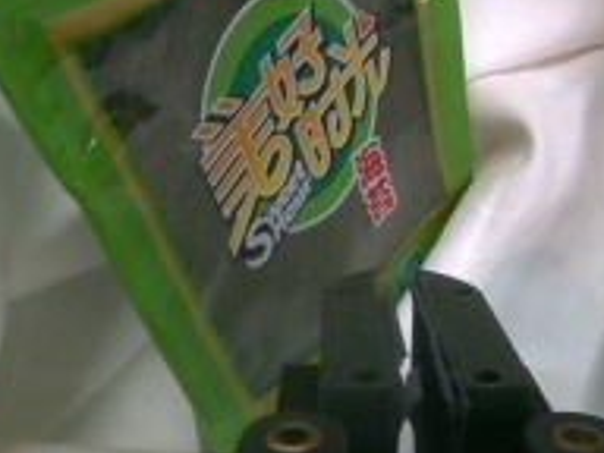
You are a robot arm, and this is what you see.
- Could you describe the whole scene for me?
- A green-edged packet with a dark middle and a round green logo with Chinese characters rests against white, wrinkled fabric. The black jaws of a gripper reach in from the bottom of the view, close to the packet's lower right edge.
- The packet at <294, 111> is how far from point <303, 209>? Tell me briefly.
- ~2.1 centimetres
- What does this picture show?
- It shows a black gripper at a green packet with Chinese lettering, with white cloth behind it.
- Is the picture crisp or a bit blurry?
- A bit blurry
- Can you tell how far the packet at <294, 111> is from the camera? Answer in a sentence.
- That's 13.6 centimetres.
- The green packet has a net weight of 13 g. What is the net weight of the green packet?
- 13 g
